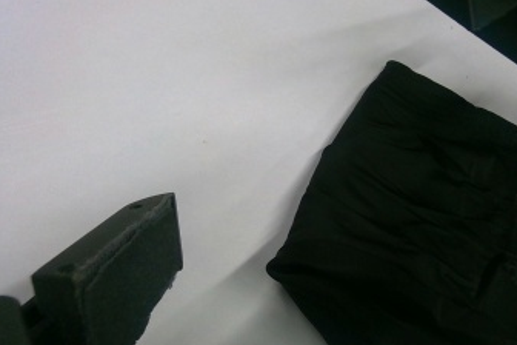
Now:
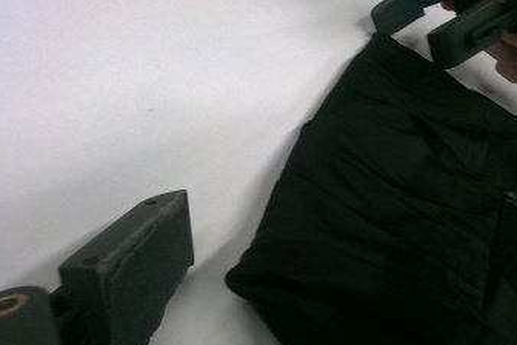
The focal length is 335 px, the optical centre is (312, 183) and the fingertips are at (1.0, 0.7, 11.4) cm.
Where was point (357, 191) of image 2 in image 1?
[371, 203]
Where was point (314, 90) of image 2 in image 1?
[335, 117]
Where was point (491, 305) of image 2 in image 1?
[483, 295]
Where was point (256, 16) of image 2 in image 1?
[283, 56]
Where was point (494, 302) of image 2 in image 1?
[486, 293]
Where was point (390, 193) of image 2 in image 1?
[400, 204]
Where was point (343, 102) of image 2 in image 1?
[358, 127]
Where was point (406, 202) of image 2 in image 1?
[412, 210]
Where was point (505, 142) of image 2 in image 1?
[511, 155]
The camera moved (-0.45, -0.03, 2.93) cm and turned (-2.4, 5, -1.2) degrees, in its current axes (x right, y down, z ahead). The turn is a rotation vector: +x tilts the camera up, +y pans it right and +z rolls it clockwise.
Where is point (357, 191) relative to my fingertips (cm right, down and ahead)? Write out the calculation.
In image 1: (371, 203)
Lens distortion: small
With the camera's turn undone = (371, 203) rotated by (2.4, -5, 1.2) degrees = (341, 190)
Shift in x = 341 - 357 = -16 px
Pixels from centre = 341 - 312 = 29 px
Depth = (focal length * move right - pixels from centre * move ahead) / shift = (335 * (-0.45) - 29 * 2.93) / (-16) = (-150.75 - 84.97) / (-16) = -235.72 / (-16) = 14.7 cm
Right of the camera = (x - centre x) * depth / focal length = (357 - 312) * 14.7 / 335 = 2.0 cm
Down from the camera = (y - centre y) * depth / focal length = (191 - 183) * 14.7 / 335 = 0.4 cm
Offset = (right, down, depth) - fingertips = (2.0, 0.4, 14.7) - (1.0, 0.7, 11.4) = (1.0, -0.3, 3.3) cm
Would closing now pinch that exact spot? no
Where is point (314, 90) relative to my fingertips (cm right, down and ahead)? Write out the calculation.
In image 1: (335, 117)
Lens distortion: small
With the camera's turn undone = (335, 117) rotated by (2.4, -5, 1.2) degrees = (307, 103)
Shift in y = 103 - 90 = 13 px
Pixels from centre = 103 - 183 = -80 px
Depth = (focal length * move down - pixels from centre * move ahead) / shift = (335 * (-0.03) - (-80) * 2.93) / 13 = (-10.05 - (-234.4)) / 13 = 224.35 / 13 = 17.3 cm
Right of the camera = (x - centre x) * depth / focal length = (314 - 312) * 17.3 / 335 = 0.1 cm
Down from the camera = (y - centre y) * depth / focal length = (90 - 183) * 17.3 / 335 = -4.8 cm
Offset = (right, down, depth) - fingertips = (0.1, -4.8, 17.3) - (1.0, 0.7, 11.4) = (-0.9, -5.5, 5.9) cm
Would closing now pinch that exact spot? no
